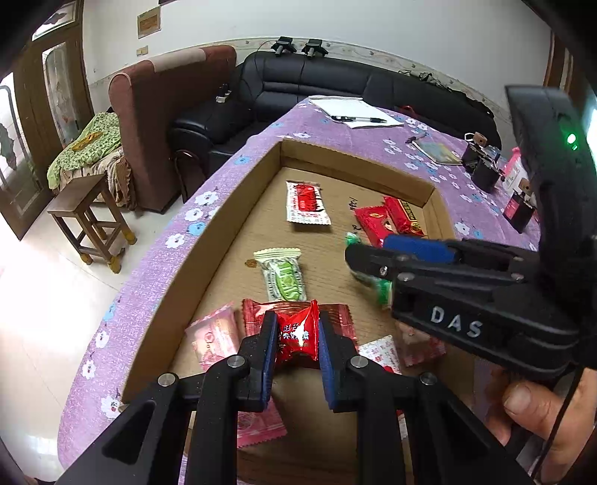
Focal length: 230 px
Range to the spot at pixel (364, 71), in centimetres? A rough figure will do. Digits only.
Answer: 99
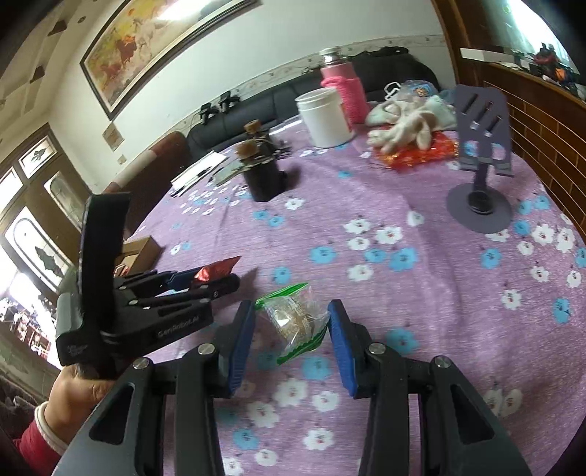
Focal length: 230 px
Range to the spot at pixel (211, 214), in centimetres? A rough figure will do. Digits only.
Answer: 39
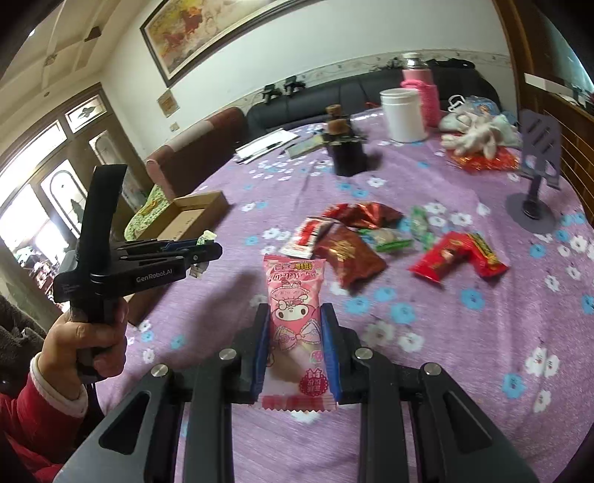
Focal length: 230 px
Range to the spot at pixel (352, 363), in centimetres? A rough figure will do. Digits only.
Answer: 7
